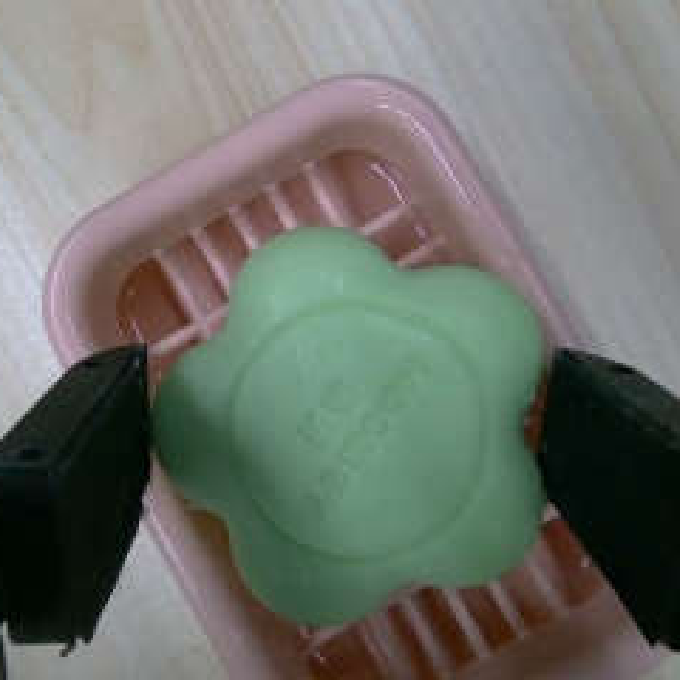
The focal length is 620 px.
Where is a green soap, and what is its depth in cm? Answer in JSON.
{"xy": [338, 415], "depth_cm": 9.3}
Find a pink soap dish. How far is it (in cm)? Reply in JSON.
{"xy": [349, 160], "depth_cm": 12.3}
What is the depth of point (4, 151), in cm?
15.1
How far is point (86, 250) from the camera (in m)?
0.12
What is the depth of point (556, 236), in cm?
14.2
